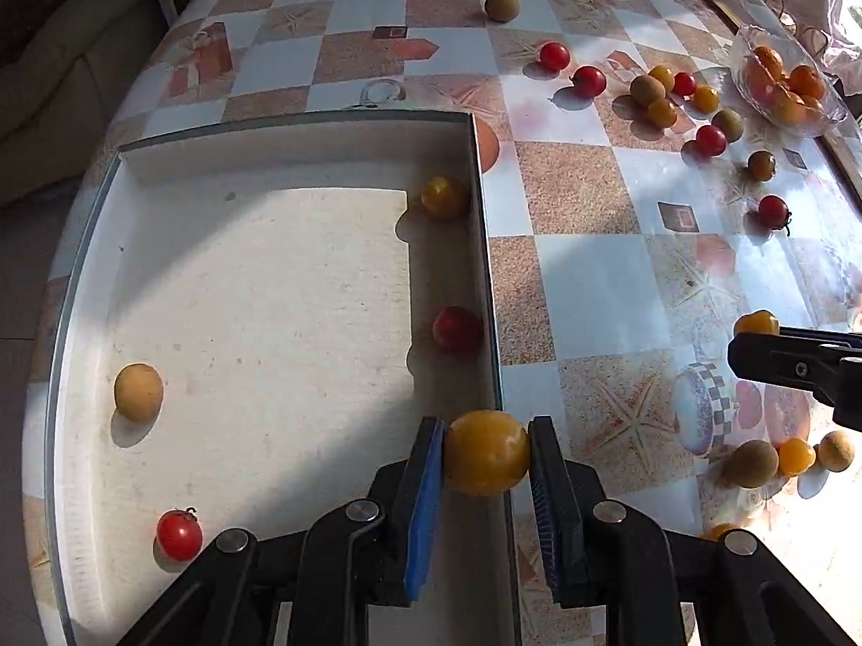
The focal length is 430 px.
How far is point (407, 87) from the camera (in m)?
0.249
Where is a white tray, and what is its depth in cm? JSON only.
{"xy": [259, 261], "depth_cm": 19.0}
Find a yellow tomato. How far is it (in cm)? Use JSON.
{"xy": [484, 444], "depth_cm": 10.8}
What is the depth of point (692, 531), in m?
0.174
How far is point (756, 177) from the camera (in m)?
0.257
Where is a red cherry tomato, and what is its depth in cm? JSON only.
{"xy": [177, 530], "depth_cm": 12.6}
